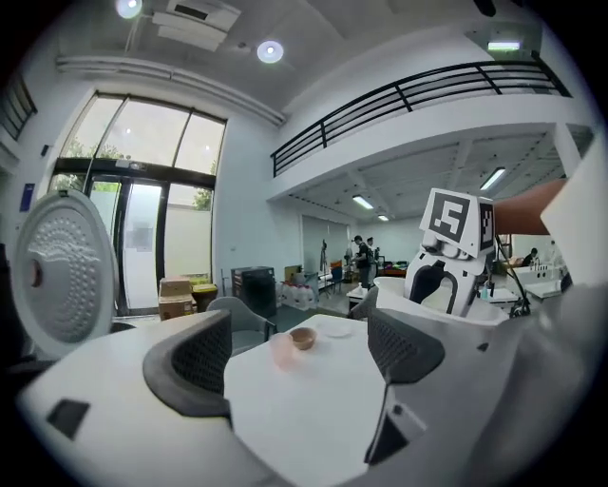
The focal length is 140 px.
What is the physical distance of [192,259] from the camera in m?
2.772

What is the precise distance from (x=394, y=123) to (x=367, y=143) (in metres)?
0.550

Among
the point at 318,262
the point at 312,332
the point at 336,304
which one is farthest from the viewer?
the point at 318,262

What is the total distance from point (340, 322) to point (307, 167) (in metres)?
2.938

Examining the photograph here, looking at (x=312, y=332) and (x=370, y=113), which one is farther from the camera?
(x=370, y=113)

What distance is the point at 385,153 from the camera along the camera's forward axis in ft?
6.277

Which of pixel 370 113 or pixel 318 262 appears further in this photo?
pixel 318 262

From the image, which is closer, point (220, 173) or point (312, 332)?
point (312, 332)

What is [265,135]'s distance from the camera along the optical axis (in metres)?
4.021

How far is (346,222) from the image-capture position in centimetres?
726.1

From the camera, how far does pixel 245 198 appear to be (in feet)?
11.446

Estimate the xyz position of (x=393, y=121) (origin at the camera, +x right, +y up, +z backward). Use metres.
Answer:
(1.400, 1.844, -1.645)

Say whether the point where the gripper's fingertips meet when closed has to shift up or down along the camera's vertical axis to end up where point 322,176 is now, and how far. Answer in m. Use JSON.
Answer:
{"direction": "up", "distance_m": 1.334}

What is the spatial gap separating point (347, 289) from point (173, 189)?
629.0 cm

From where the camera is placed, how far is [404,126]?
1563mm

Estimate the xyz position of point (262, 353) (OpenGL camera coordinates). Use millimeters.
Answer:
(-178, -498, -531)

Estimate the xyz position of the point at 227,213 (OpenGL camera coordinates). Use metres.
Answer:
(-1.770, 0.628, -3.144)

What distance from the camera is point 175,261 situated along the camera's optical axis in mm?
2495

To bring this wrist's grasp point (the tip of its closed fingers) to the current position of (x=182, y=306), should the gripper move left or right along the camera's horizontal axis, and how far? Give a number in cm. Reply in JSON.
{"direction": "left", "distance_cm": 192.4}

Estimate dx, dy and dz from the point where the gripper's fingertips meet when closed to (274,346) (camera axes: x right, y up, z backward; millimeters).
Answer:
(-123, -366, -381)

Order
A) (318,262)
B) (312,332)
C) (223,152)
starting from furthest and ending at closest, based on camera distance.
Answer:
(318,262) → (223,152) → (312,332)

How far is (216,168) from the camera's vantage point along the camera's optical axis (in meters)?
3.193

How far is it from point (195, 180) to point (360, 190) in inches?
174.63

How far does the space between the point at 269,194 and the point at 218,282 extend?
2566 millimetres

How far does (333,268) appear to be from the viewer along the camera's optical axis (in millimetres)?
5808

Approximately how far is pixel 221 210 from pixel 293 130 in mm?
3049

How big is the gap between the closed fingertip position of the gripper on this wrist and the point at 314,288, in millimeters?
4362
